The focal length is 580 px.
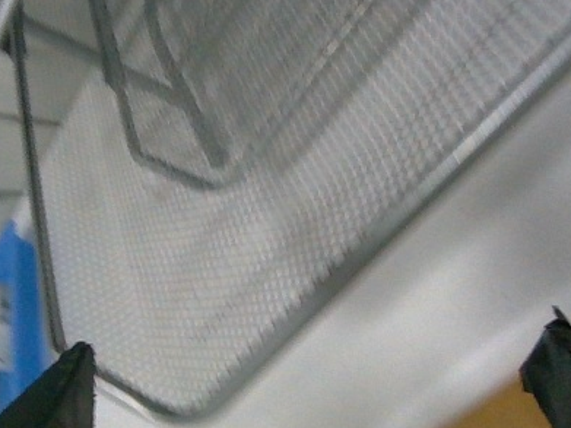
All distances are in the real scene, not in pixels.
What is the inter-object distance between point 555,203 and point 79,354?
0.546 ft

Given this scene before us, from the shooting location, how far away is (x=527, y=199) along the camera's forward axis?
0.681 ft

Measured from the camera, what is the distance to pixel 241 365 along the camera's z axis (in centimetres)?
15.5

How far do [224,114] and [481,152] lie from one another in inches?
9.55

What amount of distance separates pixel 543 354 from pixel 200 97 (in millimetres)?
311

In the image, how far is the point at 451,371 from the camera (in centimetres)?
21.4

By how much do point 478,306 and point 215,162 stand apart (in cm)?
17.5

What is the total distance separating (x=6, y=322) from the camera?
53.0cm

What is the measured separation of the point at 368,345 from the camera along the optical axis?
244 mm

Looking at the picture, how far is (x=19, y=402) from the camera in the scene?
7.9 centimetres

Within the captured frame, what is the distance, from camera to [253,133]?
0.33m

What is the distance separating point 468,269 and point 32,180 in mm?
174

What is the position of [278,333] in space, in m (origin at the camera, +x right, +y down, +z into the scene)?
(-0.002, 0.031, 0.149)

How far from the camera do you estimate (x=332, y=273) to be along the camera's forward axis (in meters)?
0.14

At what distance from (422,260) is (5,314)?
44.5cm

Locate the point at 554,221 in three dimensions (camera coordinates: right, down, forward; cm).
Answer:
(8.9, 0.2, 19.9)

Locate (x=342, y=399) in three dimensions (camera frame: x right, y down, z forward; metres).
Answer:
(0.024, 0.079, 0.249)

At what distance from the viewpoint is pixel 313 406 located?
26.0 centimetres
